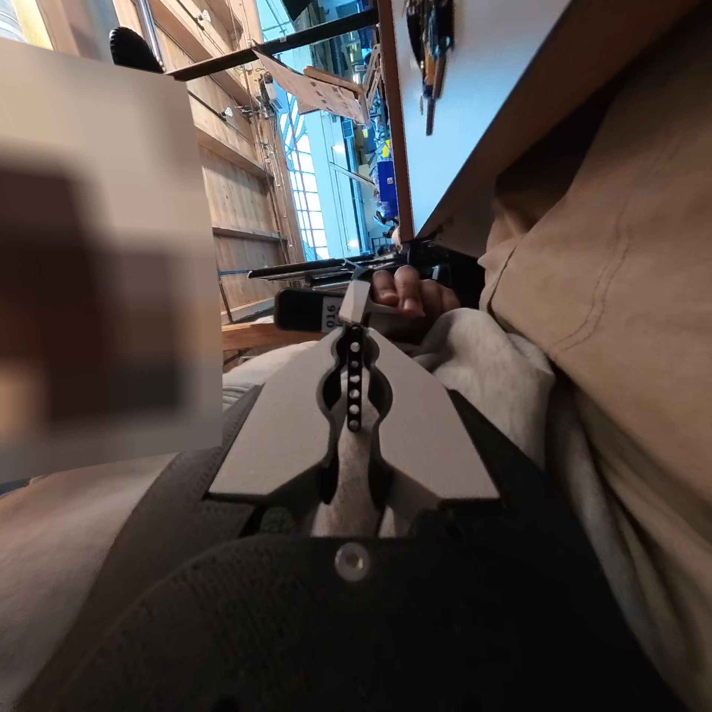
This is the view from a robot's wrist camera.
please estimate depth for point 581,389 -> 12 cm.
Estimate the distance from the camera to point 670,430. -> 9 cm.
Taking depth into account, what's the distance between point 93,10 and point 638,197? -> 359 cm.
